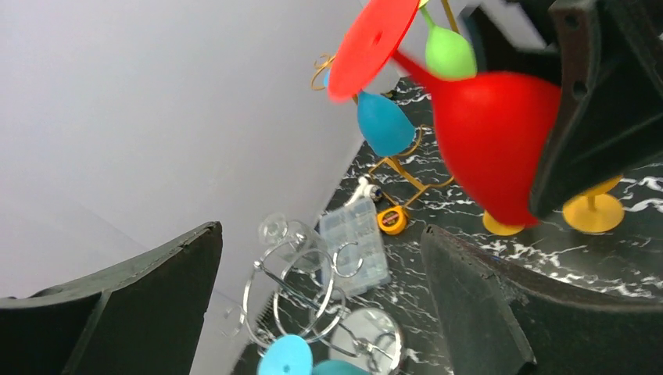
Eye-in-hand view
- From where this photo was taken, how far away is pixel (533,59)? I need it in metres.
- around 0.225 metres
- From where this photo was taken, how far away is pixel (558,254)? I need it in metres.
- around 0.519 metres
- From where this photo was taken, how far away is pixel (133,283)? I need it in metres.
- around 0.082 metres
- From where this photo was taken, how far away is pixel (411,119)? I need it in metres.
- around 0.903 metres
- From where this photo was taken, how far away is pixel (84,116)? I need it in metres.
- around 0.514 metres
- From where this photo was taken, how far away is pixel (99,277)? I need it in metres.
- around 0.086 metres
